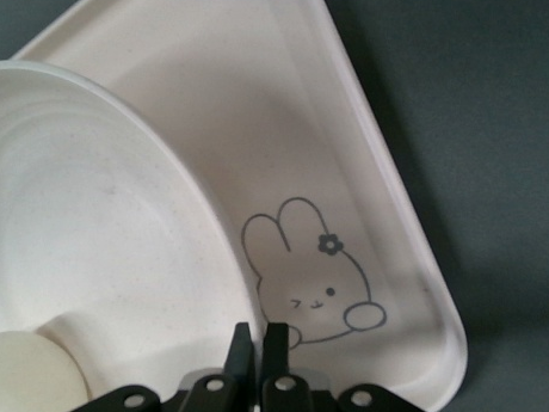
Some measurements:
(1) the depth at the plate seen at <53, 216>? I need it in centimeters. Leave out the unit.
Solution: 21.4
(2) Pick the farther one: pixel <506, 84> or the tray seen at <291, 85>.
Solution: tray seen at <291, 85>
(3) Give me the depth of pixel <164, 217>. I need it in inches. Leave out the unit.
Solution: 7.6
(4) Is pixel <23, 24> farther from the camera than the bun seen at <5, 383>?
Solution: yes
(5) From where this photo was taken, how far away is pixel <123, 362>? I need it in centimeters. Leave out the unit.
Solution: 21.3
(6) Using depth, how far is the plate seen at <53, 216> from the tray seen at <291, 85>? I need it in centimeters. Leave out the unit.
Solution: 12.5
